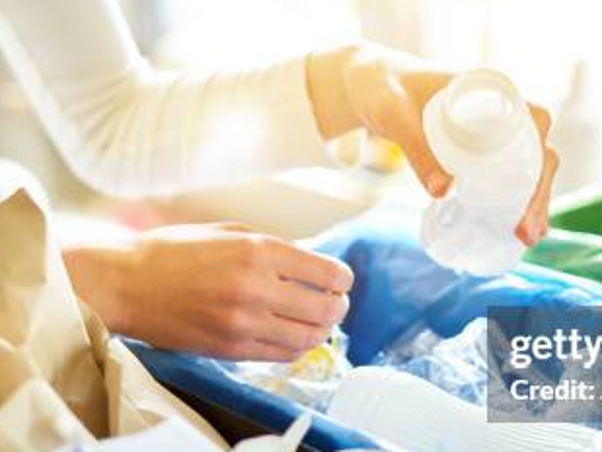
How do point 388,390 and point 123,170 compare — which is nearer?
point 388,390

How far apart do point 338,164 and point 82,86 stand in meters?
0.21

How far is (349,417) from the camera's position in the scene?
0.75 metres

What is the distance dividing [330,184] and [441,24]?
293mm

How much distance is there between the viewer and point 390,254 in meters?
1.03

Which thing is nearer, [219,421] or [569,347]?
[219,421]

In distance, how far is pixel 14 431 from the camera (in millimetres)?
517

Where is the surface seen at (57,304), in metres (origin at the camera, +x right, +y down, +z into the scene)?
(-0.11, 0.03, 0.61)

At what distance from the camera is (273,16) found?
237 cm

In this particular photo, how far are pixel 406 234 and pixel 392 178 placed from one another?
1.06 meters

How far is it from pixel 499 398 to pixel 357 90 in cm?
25

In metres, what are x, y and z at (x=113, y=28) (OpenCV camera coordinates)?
(-0.14, -0.15, 1.07)

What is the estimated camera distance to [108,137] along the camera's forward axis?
1.09 metres

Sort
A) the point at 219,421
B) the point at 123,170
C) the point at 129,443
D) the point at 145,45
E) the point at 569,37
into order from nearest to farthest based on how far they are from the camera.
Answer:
the point at 129,443
the point at 219,421
the point at 123,170
the point at 569,37
the point at 145,45

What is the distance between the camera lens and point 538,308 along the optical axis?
92 centimetres

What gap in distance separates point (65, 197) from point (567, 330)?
178 centimetres

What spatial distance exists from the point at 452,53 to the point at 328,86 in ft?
3.47

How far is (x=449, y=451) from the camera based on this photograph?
0.72 m

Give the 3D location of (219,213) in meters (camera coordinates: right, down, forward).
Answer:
(-0.14, -0.02, 2.33)

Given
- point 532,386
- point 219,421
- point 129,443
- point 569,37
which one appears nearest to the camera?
point 129,443

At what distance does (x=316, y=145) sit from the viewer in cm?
103

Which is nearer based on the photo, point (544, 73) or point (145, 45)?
point (544, 73)

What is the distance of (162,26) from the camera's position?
244cm
